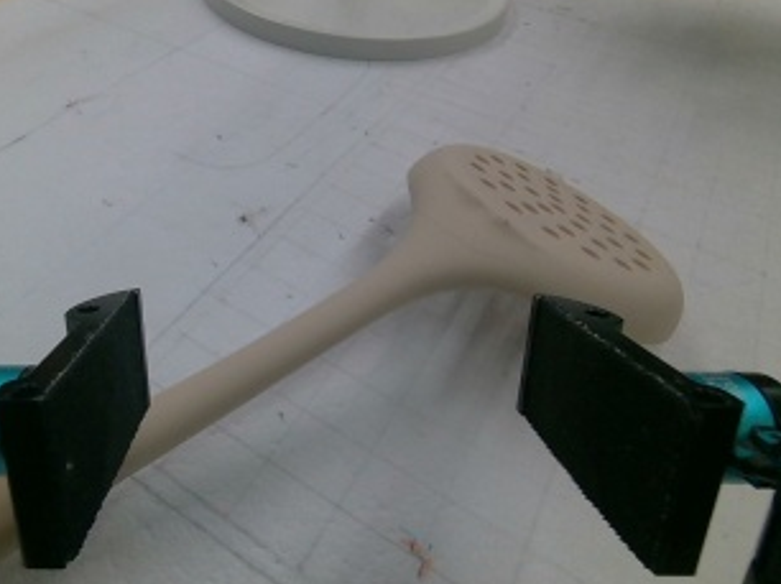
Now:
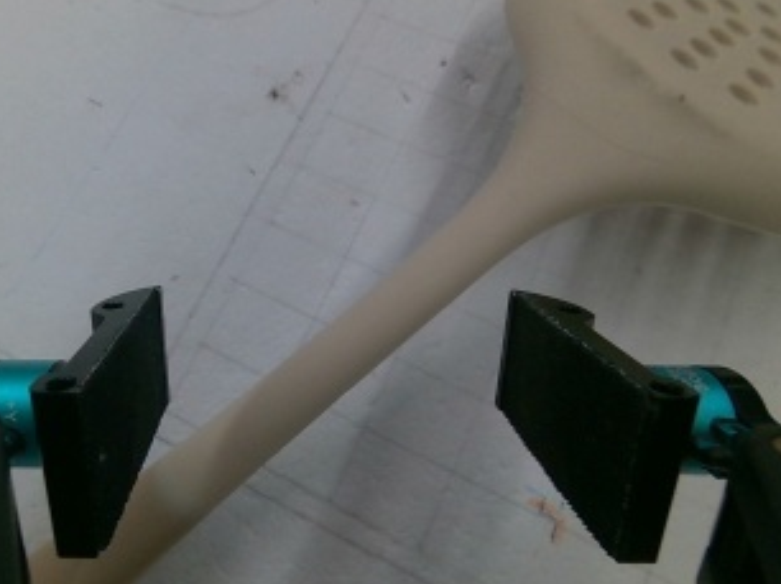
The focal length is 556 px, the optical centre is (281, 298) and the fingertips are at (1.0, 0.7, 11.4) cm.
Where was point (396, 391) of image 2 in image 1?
[299, 435]
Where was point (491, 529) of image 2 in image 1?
[365, 560]
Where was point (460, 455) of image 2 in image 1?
[346, 493]
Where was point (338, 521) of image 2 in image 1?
[230, 536]
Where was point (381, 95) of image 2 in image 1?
[323, 232]
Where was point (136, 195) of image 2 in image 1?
[120, 265]
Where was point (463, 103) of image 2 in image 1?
[382, 246]
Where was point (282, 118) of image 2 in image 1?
[246, 234]
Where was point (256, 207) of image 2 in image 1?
[212, 288]
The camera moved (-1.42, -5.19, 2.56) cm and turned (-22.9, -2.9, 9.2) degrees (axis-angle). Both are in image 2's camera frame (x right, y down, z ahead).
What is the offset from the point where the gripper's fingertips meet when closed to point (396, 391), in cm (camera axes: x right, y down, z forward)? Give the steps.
In image 1: (299, 435)
Lens distortion: small
With the camera's turn undone = (299, 435) rotated by (22.9, 2.9, -9.2) degrees = (331, 203)
Parallax in y = 203 - 391 = -188 px
Pixels from centre = 203 - 298 = -95 px
Depth = (focal length * move down - pixels from centre * move ahead) / parallax = (556 * (-5.19) - (-95) * 2.56) / (-188) = (-2885.64 - (-243.2)) / (-188) = -2642.44 / (-188) = 14.1 cm
Right of the camera = (x - centre x) * depth / focal length = (396 - 281) * 14.1 / 556 = 2.9 cm
Down from the camera = (y - centre y) * depth / focal length = (391 - 298) * 14.1 / 556 = 2.4 cm
From the fingertips = (right, down, depth) - fingertips = (2.9, 2.4, 14.1) - (1.0, 0.7, 11.4) = (1.9, 1.7, 2.7) cm
If I closed now, would that point be between the fingertips? no
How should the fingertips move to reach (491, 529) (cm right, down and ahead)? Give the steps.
In image 1: (365, 560)
Lens distortion: small
With the camera's turn undone = (365, 560) rotated by (22.9, 2.9, -9.2) degrees = (406, 306)
Parallax in y = 306 - 529 = -223 px
Pixels from centre = 306 - 298 = 8 px
Depth = (focal length * move down - pixels from centre * move ahead) / parallax = (556 * (-5.19) - 8 * 2.56) / (-223) = (-2885.64 - 20.48) / (-223) = -2906.12 / (-223) = 13.0 cm
Right of the camera = (x - centre x) * depth / focal length = (491 - 281) * 13.0 / 556 = 4.9 cm
Down from the camera = (y - centre y) * depth / focal length = (529 - 298) * 13.0 / 556 = 5.4 cm
From the fingertips = (right, down, depth) - fingertips = (4.9, 5.4, 13.0) - (1.0, 0.7, 11.4) = (3.9, 4.7, 1.6) cm
If I closed now, would that point be between the fingertips? no
